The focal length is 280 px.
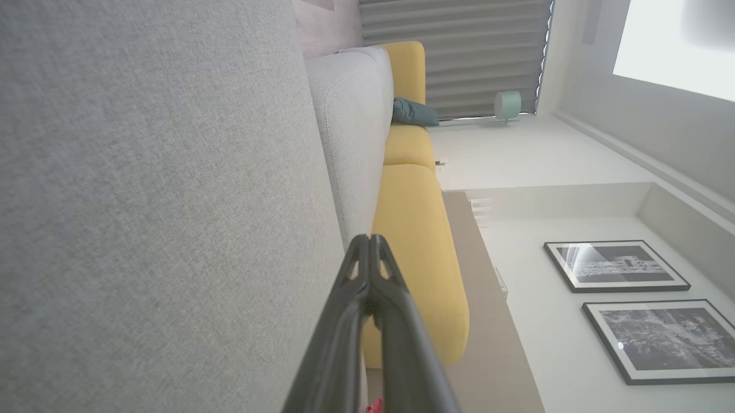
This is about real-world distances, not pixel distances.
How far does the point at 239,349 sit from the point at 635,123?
10.528ft

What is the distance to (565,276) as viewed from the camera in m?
1.57

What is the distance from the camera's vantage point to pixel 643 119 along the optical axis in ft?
7.05

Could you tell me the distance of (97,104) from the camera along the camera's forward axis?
112 millimetres

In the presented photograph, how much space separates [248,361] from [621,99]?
3.39m

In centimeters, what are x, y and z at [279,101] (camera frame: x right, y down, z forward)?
(-8.5, -11.4, 27.0)

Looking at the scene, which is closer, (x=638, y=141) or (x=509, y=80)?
(x=638, y=141)

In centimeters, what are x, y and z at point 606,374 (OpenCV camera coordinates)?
(100.3, 65.4, 112.6)

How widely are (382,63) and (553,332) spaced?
1.74 meters

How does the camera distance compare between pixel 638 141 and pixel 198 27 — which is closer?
pixel 198 27

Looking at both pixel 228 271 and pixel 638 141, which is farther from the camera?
pixel 638 141

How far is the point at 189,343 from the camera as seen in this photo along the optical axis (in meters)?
0.16

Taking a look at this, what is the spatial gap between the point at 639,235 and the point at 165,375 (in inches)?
100.29

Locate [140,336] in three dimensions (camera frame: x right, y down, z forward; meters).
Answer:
(-0.108, 0.056, 0.129)

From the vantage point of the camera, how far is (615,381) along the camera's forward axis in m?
1.10

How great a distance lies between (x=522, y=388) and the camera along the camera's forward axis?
2.875ft

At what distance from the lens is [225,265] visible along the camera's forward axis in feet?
0.61

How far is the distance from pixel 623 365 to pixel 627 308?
0.36 meters

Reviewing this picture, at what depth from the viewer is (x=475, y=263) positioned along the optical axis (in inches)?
54.53

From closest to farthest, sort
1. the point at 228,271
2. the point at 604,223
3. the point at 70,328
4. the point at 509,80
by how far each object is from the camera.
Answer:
the point at 70,328, the point at 228,271, the point at 604,223, the point at 509,80

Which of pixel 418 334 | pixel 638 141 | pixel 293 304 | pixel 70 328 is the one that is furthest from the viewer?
pixel 638 141

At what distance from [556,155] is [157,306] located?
2.89 metres

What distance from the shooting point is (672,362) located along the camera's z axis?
1.09 meters
